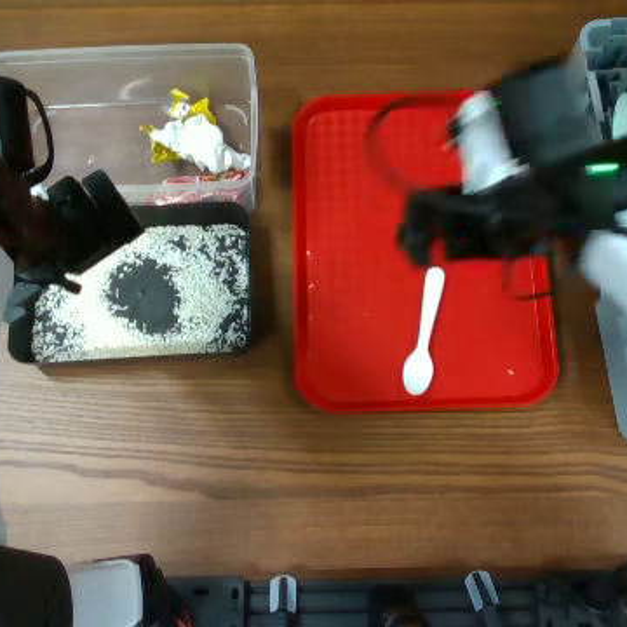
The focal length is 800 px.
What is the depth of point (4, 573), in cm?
40.4
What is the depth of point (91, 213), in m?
0.651
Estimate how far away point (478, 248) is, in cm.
66.1
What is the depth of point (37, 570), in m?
0.444
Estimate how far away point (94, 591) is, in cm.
59.5
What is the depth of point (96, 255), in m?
0.655
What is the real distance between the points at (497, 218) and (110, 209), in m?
0.323
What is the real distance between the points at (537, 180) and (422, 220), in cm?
11.0
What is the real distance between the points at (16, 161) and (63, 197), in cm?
9.2
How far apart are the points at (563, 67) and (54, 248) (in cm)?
39.7
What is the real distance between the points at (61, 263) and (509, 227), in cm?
35.9
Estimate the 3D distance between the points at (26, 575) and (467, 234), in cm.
40.8
